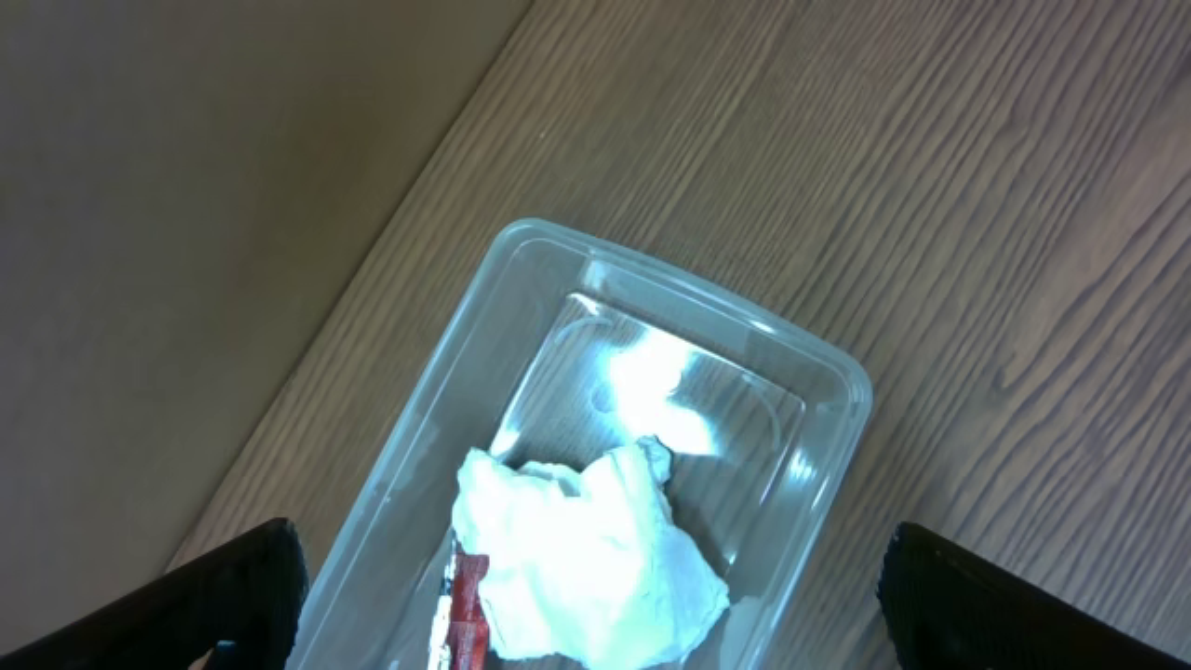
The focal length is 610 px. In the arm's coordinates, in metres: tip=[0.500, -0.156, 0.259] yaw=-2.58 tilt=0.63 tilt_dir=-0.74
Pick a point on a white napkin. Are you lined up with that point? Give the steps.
White napkin: at (602, 587)
Spot straight below the gripper: (681, 472)
Offset right in the image ≈ -0.041 m
Offset up in the image ≈ -0.057 m
Image right, in the arm's axes = (cos(yaw), sin(yaw)) = (cos(-2.58), sin(-2.58)) = (-0.846, -0.533)
Image up, in the arm's axes = (-sin(yaw), cos(yaw)) = (0.533, -0.846)
Move = offset right * image right + offset up * image up = -0.041 * (-0.846, -0.533) + (-0.057) * (0.533, -0.846) = (0.004, 0.070) m
New position = tip + move = (0.500, -0.156) + (0.004, 0.070) = (0.504, -0.086) m
Length of the move = sqrt(0.004^2 + 0.070^2) = 0.070 m
Lined up (within 0.02 m)? 0.070 >= 0.02, so no
